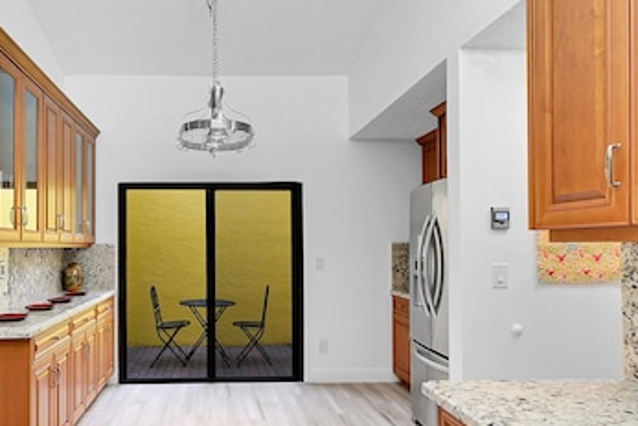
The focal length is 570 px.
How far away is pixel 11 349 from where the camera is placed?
2.72 m

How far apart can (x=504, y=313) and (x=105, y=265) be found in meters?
3.67

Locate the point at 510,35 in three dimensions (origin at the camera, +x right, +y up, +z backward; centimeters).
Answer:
(94, 89, -314)

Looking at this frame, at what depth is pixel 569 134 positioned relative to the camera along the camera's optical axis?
1618 mm

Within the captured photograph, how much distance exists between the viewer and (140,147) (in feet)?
18.0

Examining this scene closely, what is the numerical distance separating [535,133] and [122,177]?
14.6ft

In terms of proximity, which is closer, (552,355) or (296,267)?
(552,355)

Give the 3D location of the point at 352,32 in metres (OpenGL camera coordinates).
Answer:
(0.25, 1.58, -5.19)

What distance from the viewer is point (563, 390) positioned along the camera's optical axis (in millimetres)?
1718

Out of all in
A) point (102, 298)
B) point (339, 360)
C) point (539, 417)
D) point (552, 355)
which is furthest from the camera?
point (339, 360)

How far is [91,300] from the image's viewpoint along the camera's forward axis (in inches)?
172

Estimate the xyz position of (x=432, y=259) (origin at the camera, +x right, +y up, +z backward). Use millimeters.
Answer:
(760, -331, -4127)

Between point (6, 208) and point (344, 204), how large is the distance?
348 cm

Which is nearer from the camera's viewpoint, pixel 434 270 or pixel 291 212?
pixel 434 270

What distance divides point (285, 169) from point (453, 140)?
2559mm

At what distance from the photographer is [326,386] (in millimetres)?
5512

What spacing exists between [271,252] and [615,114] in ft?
19.0

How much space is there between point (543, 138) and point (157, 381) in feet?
15.2

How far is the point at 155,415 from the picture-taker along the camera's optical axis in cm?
433

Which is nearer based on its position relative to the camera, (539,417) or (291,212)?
(539,417)

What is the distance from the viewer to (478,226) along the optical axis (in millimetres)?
3289

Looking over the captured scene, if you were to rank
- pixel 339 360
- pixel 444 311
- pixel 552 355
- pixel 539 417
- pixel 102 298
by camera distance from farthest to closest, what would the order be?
pixel 339 360 → pixel 102 298 → pixel 444 311 → pixel 552 355 → pixel 539 417

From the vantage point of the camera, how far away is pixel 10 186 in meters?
3.01
